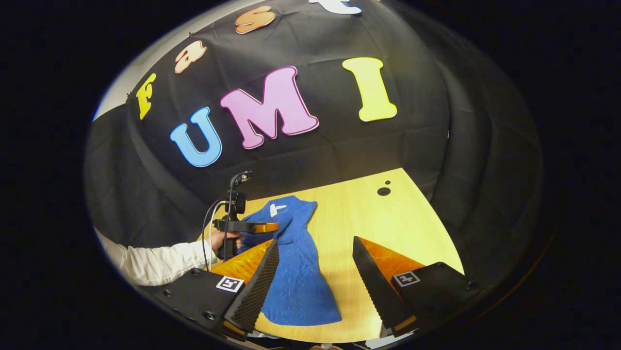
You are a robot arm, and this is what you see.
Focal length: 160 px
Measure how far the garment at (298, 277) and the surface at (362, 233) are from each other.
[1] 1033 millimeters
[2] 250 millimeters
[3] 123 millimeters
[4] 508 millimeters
2
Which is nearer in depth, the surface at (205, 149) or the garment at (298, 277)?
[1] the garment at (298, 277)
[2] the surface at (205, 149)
1
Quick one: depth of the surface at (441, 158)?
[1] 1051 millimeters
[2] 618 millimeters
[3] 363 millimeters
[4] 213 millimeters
2
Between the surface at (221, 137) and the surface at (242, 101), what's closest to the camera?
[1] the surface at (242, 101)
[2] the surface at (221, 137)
1
